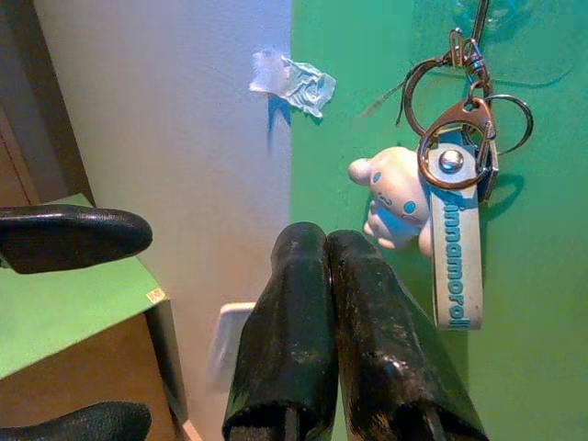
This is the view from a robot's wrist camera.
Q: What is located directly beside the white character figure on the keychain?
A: A pale strap with blue lettering is next to the white character figure.
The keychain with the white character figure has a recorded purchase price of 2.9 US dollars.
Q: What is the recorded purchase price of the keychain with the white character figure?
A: 2.9 US dollars
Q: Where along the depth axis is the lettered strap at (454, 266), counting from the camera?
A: approx. 12.8 centimeters
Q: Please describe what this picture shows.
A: The picture shows dark gripper fingers in front of a green and pale surface, with a keychain bearing a white character figure and a lettered strap, and a small crumpled scrap nearby.
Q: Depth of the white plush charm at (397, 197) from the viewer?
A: approx. 14.2 centimeters
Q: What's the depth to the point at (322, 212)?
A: approx. 22.2 centimeters
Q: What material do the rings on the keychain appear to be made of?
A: Metal
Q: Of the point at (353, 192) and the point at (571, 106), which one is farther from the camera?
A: the point at (353, 192)
